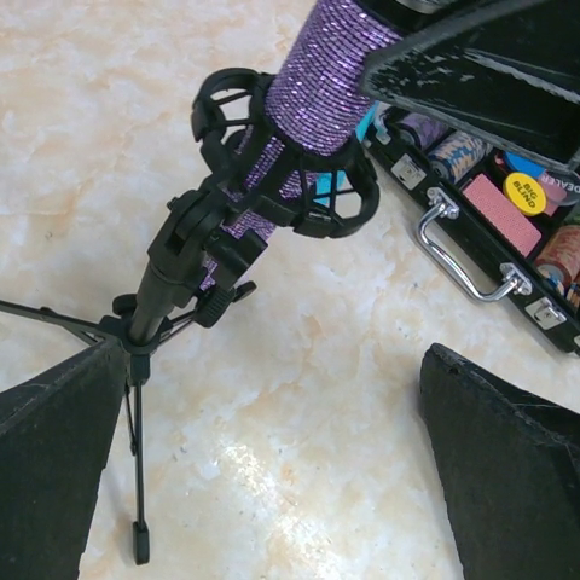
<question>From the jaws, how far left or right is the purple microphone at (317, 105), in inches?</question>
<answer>right by 0.7 in</answer>
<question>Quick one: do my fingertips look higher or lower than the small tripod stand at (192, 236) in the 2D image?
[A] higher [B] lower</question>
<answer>B</answer>
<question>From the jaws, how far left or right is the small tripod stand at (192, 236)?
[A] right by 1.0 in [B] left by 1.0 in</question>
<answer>B</answer>
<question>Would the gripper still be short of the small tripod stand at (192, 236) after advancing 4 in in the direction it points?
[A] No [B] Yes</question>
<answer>A</answer>
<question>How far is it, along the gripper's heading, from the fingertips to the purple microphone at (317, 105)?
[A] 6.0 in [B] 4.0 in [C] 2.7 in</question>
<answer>B</answer>
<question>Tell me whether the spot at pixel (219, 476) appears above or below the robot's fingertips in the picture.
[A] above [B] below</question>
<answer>B</answer>
